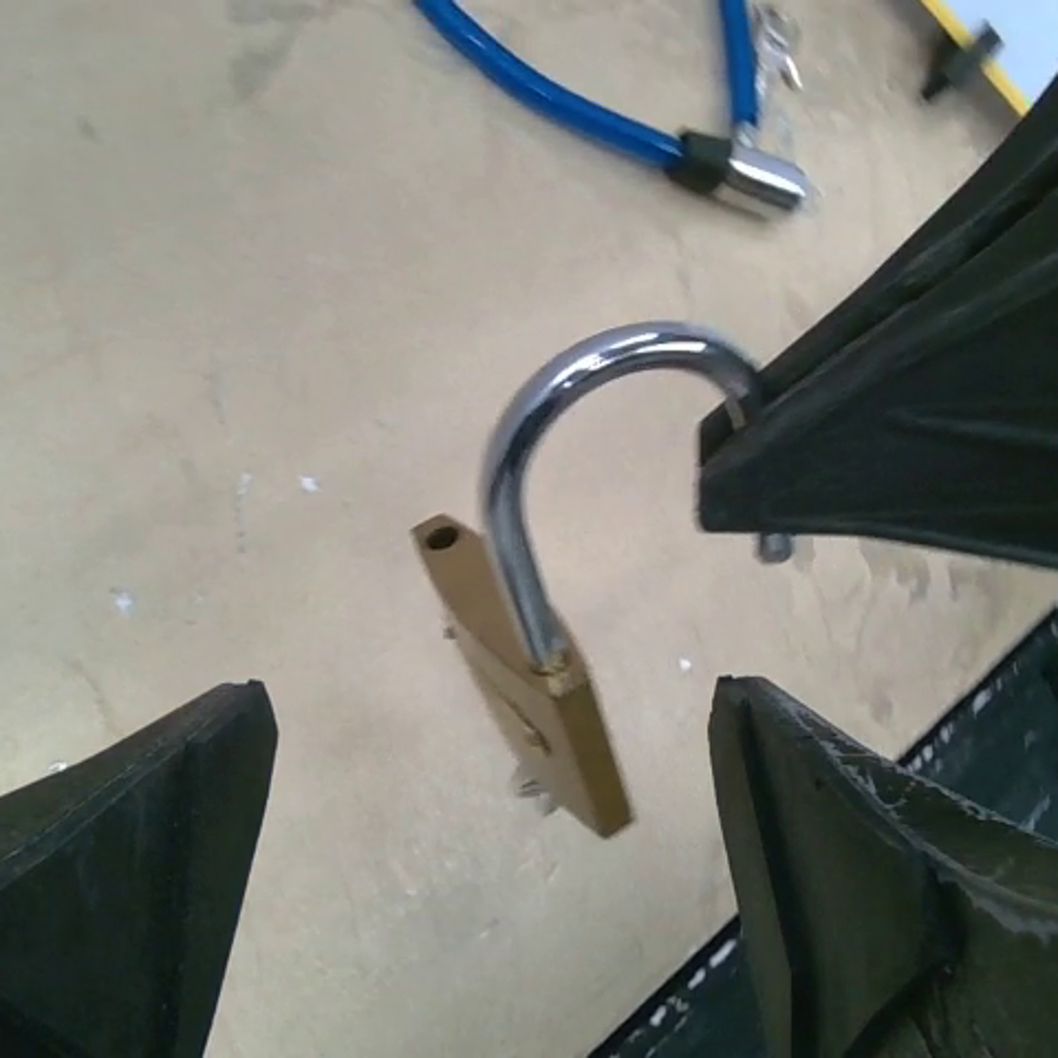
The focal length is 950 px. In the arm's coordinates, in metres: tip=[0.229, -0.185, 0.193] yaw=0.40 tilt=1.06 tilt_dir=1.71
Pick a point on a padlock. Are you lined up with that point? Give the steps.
Padlock: at (534, 662)
Going straight down, the gripper lands at: (280, 701)
Gap right in the image ≈ 0.018 m
Gap up in the image ≈ 0.007 m
Image right, in the arm's axes = (cos(yaw), sin(yaw)) = (cos(0.40), sin(0.40)) = (0.921, 0.389)
Image up, in the arm's axes = (-sin(yaw), cos(yaw)) = (-0.389, 0.921)
Move = gap right × image right + gap up × image up = 0.018 × (0.921, 0.389) + 0.007 × (-0.389, 0.921) = (0.014, 0.013) m
Goal = tip + move = (0.229, -0.185) + (0.014, 0.013) = (0.243, -0.172) m
Length of the move = √(0.014² + 0.013²) = 0.019 m
Lined up (within 0.02 m)? 0.019 < 0.02, so yes
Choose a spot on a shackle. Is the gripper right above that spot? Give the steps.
Shackle: at (644, 347)
Going straight down, the gripper lands at: (280, 701)
Gap right in the image ≈ 0.018 m
Gap up in the image ≈ 0.055 m
Image right, in the arm's axes = (cos(yaw), sin(yaw)) = (cos(0.40), sin(0.40)) = (0.921, 0.389)
Image up, in the arm's axes = (-sin(yaw), cos(yaw)) = (-0.389, 0.921)
Move = gap right × image right + gap up × image up = 0.018 × (0.921, 0.389) + 0.055 × (-0.389, 0.921) = (-0.005, 0.058) m
Goal = tip + move = (0.229, -0.185) + (-0.005, 0.058) = (0.224, -0.127) m
Length of the move = √((-0.005)² + 0.058²) = 0.058 m
Lined up (within 0.02 m)? 0.058 ≥ 0.02, so no
